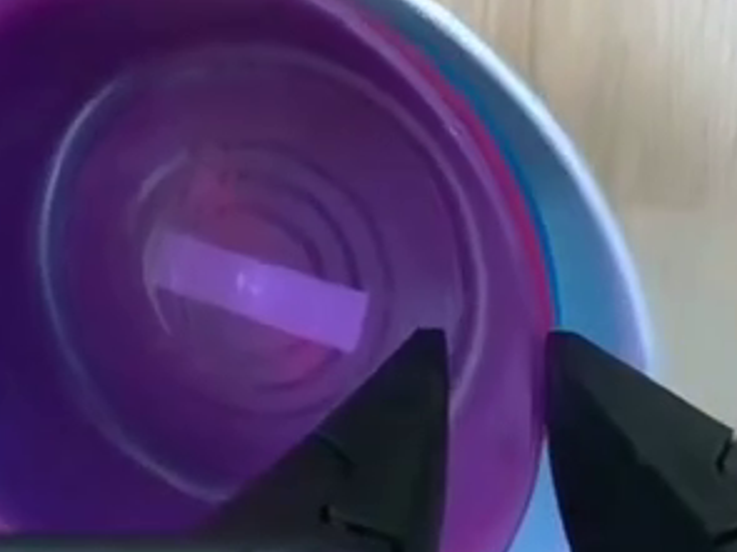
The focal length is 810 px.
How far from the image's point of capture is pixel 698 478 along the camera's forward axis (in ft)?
0.215

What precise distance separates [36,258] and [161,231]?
0.96 inches

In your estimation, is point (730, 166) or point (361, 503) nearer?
point (361, 503)

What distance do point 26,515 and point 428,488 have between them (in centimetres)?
10.1

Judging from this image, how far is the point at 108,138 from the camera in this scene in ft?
0.510

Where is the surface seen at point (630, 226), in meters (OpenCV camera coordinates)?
(0.054, -0.010, 0.161)

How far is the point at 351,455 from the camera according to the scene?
72mm

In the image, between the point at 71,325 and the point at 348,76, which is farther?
the point at 71,325

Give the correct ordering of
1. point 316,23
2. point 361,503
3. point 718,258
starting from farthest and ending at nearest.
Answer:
point 718,258, point 316,23, point 361,503

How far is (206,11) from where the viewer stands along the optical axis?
0.461 feet

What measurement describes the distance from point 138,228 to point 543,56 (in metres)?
0.086

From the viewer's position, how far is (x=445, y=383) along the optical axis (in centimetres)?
9.1

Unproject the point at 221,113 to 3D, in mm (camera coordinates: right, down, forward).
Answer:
(-27, -30, 152)

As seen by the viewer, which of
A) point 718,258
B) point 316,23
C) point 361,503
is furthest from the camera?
point 718,258

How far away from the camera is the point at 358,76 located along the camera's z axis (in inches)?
5.59

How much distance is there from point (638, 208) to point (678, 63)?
0.029 metres

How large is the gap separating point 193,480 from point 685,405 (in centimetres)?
10.6

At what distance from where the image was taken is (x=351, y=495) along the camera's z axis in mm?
65

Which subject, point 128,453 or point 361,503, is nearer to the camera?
point 361,503

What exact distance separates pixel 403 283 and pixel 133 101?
0.061 m

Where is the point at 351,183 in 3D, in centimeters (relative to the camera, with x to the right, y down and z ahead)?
(-0.3, -1.7, 15.0)

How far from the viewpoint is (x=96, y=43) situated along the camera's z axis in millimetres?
143

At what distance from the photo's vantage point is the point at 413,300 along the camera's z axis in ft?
0.489
